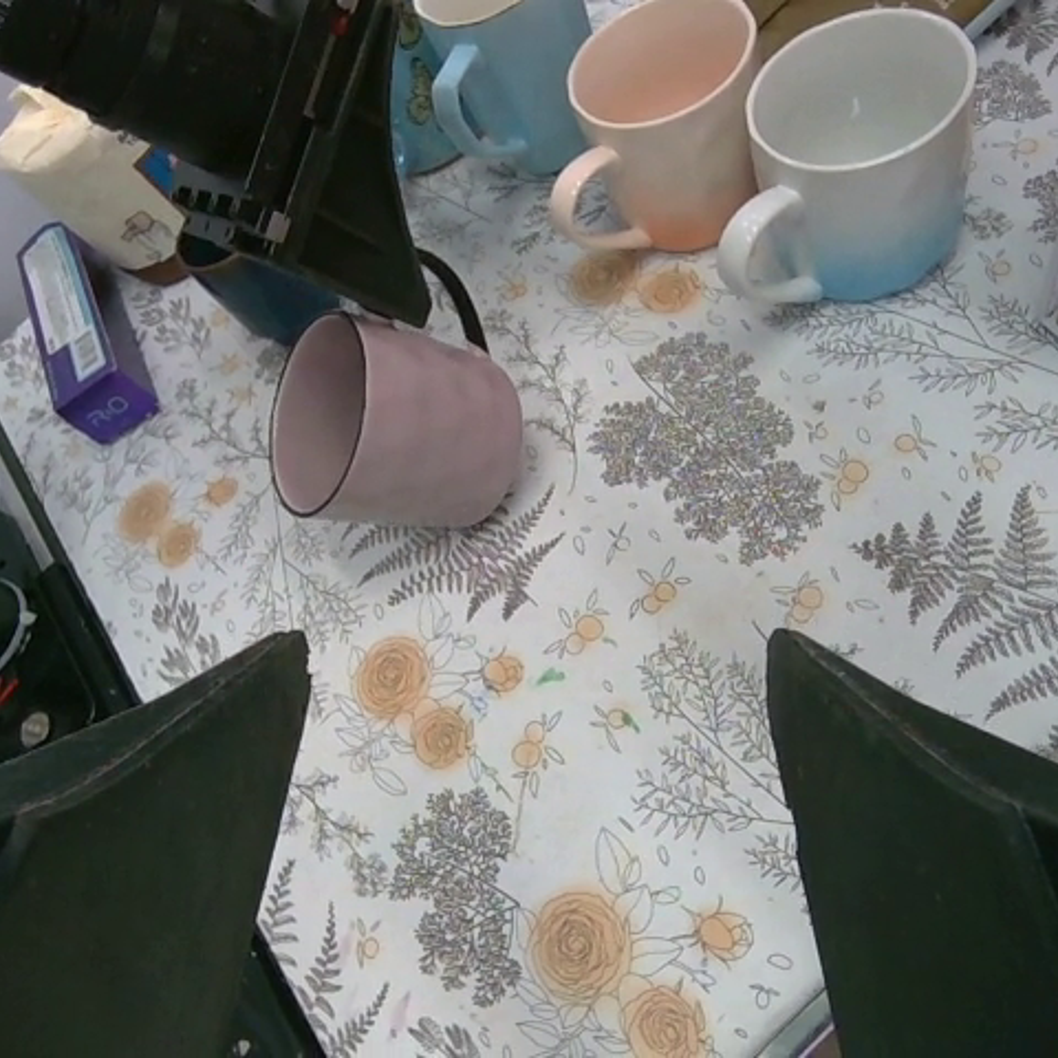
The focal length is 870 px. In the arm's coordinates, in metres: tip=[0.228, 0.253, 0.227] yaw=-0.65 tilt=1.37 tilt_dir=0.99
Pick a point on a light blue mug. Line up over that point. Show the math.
Light blue mug: at (510, 49)
Going straight down, the gripper lands at: (739, 838)
Error right in the image ≈ -0.057 m
Error up in the image ≈ 0.360 m
Image right, in the arm's axes = (cos(yaw), sin(yaw)) = (cos(-0.65), sin(-0.65)) = (0.796, -0.605)
Image up, in the arm's axes = (-sin(yaw), cos(yaw)) = (0.605, 0.796)
Move = error right × image right + error up × image up = -0.057 × (0.796, -0.605) + 0.360 × (0.605, 0.796) = (0.172, 0.321) m
New position = tip + move = (0.228, 0.253) + (0.172, 0.321) = (0.400, 0.574) m
Length of the move = √(0.172² + 0.321²) = 0.364 m
Lined up to begin with (within 0.02 m)? 0.364 ≥ 0.02, so no
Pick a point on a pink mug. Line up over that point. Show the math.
Pink mug: at (397, 424)
Going straight down, the gripper lands at: (739, 838)
Error right in the image ≈ -0.104 m
Error up in the image ≈ 0.150 m
Image right, in the arm's axes = (cos(yaw), sin(yaw)) = (cos(-0.65), sin(-0.65)) = (0.796, -0.605)
Image up, in the arm's axes = (-sin(yaw), cos(yaw)) = (0.605, 0.796)
Move = error right × image right + error up × image up = -0.104 × (0.796, -0.605) + 0.150 × (0.605, 0.796) = (0.008, 0.182) m
New position = tip + move = (0.228, 0.253) + (0.008, 0.182) = (0.236, 0.435) m
Length of the move = √(0.008² + 0.182²) = 0.182 m
Lined up to begin with (within 0.02 m)? 0.182 ≥ 0.02, so no
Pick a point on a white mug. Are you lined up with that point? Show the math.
White mug: at (862, 109)
Going straight down, the gripper lands at: (739, 838)
Error right in the image ≈ 0.096 m
Error up in the image ≈ 0.299 m
Image right, in the arm's axes = (cos(yaw), sin(yaw)) = (cos(-0.65), sin(-0.65)) = (0.796, -0.605)
Image up, in the arm's axes = (-sin(yaw), cos(yaw)) = (0.605, 0.796)
Move = error right × image right + error up × image up = 0.096 × (0.796, -0.605) + 0.299 × (0.605, 0.796) = (0.257, 0.180) m
New position = tip + move = (0.228, 0.253) + (0.257, 0.180) = (0.485, 0.433) m
Length of the move = √(0.257² + 0.180²) = 0.314 m
Lined up (within 0.02 m)? 0.314 ≥ 0.02, so no
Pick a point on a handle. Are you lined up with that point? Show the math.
Handle: at (774, 214)
Going straight down, the gripper lands at: (739, 838)
Error right in the image ≈ 0.051 m
Error up in the image ≈ 0.224 m
Image right, in the arm's axes = (cos(yaw), sin(yaw)) = (cos(-0.65), sin(-0.65)) = (0.796, -0.605)
Image up, in the arm's axes = (-sin(yaw), cos(yaw)) = (0.605, 0.796)
Move = error right × image right + error up × image up = 0.051 × (0.796, -0.605) + 0.224 × (0.605, 0.796) = (0.176, 0.147) m
New position = tip + move = (0.228, 0.253) + (0.176, 0.147) = (0.404, 0.400) m
Length of the move = √(0.176² + 0.147²) = 0.229 m
Lined up (within 0.02 m)? 0.229 ≥ 0.02, so no
